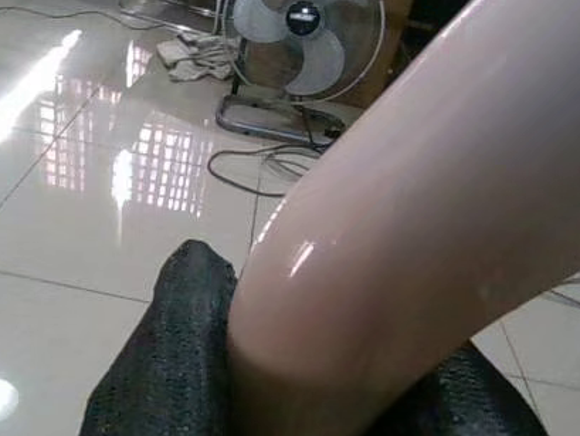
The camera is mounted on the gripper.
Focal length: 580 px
[request] I'd like the distance from the camera to the surface at 90,291.
[reply] ~959 mm
[request] What's the camera depth reading for the surface at 118,382?
[reply] ~59 mm
[request] The surface at 111,196 to the surface at 118,382, how far?
[reply] ~1195 mm
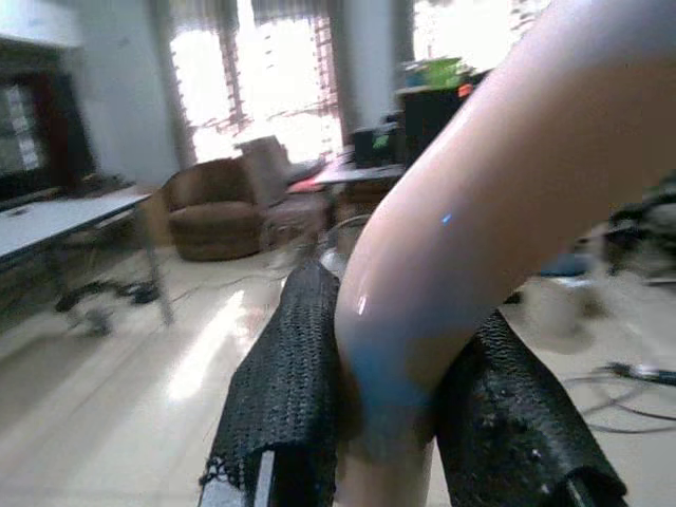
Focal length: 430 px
[request] I'd like the distance from the camera to the surface at 379,428.
[reply] ~70 mm
[request] What's the camera depth reading for the surface at 418,274?
[reply] ~60 mm
[request] The surface at 321,304 to the surface at 389,388, how far?
[reply] ~18 mm
